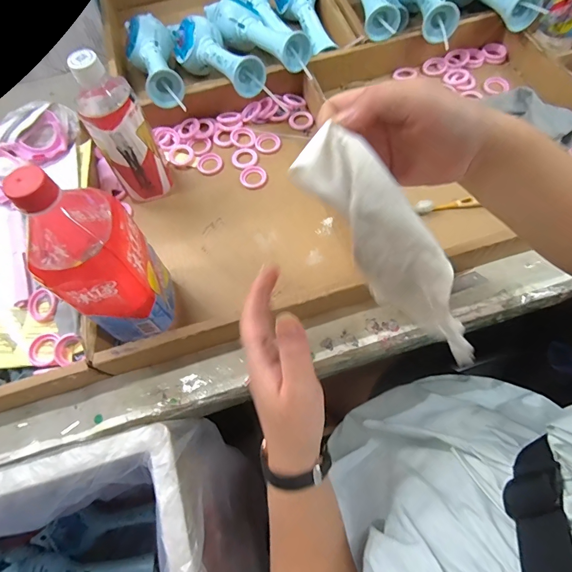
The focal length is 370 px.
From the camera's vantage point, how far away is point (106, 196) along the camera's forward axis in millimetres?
319

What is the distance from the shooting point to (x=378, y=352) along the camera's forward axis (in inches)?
16.59

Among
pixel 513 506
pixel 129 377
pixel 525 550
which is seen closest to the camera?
pixel 525 550

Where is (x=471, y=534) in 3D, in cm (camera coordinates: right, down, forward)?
(12.0, 16.1, 24.0)

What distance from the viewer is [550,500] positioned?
22.6 centimetres

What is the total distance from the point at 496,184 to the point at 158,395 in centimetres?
38.1

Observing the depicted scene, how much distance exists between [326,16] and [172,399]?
635 mm

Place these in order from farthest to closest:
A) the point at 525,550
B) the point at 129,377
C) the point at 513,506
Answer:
the point at 129,377 > the point at 513,506 > the point at 525,550

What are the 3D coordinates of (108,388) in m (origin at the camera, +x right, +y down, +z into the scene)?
(-0.198, 0.114, 0.413)

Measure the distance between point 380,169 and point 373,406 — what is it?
36.1cm

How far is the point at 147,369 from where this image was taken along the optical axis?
42.4cm

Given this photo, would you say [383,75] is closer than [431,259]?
No

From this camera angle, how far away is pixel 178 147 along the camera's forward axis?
551 mm

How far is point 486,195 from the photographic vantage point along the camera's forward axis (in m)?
0.29

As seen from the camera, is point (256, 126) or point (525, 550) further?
point (256, 126)

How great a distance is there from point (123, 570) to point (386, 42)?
96.5 cm

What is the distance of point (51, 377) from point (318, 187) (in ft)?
1.05

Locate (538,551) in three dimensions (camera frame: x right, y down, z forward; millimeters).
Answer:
(143, 151, 211)

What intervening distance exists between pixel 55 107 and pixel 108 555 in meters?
0.72

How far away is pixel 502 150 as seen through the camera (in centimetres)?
25.7

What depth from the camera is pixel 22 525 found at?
0.38 m

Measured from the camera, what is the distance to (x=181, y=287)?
459 mm

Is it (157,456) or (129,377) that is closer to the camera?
(157,456)
